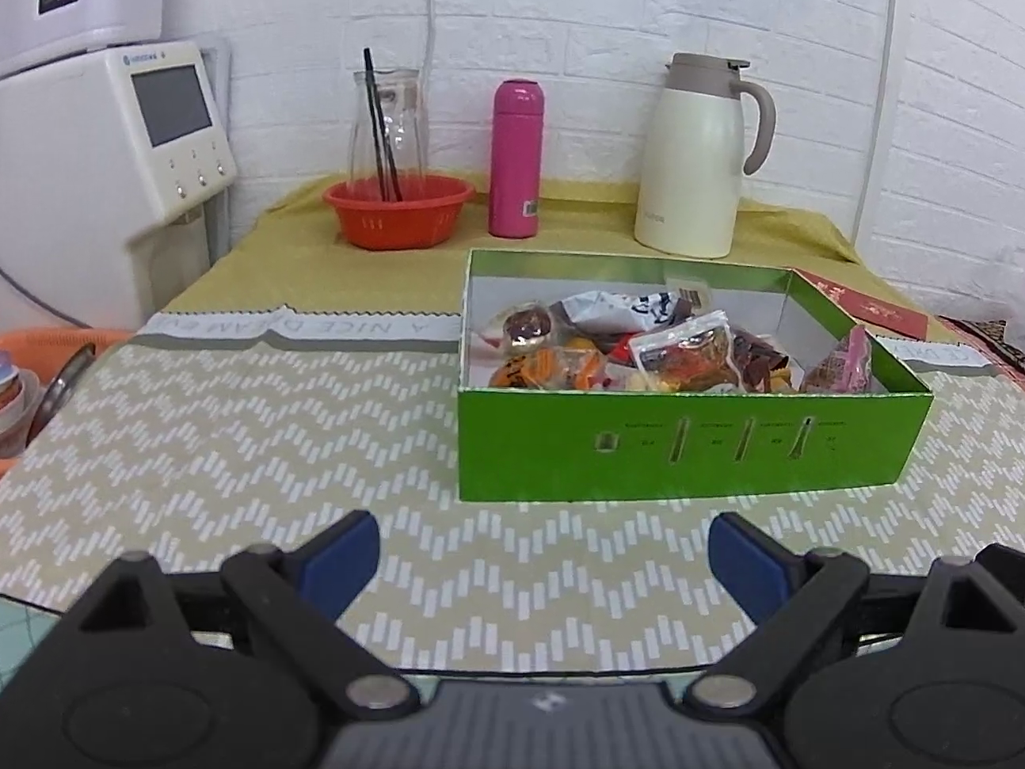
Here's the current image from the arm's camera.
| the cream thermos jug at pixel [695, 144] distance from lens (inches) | 25.9 |
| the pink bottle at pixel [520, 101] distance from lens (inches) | 25.5 |
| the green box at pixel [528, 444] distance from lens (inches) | 11.2 |
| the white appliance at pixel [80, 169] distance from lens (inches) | 18.7 |
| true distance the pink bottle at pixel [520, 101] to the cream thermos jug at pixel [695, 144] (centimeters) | 21.6 |
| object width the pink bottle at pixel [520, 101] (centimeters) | 6.0 |
